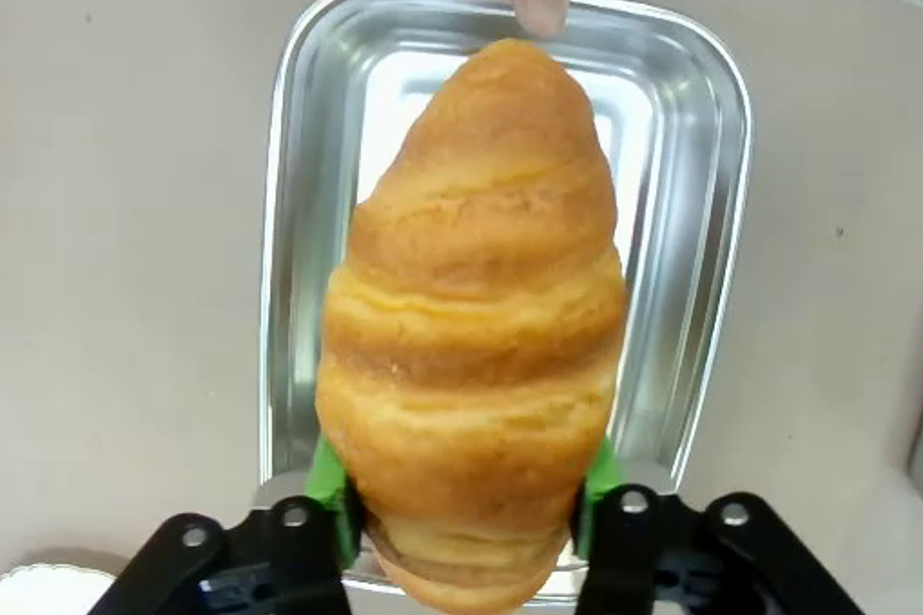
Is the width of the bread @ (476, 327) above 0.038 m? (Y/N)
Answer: Y
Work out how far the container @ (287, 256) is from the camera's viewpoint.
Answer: around 0.182 m
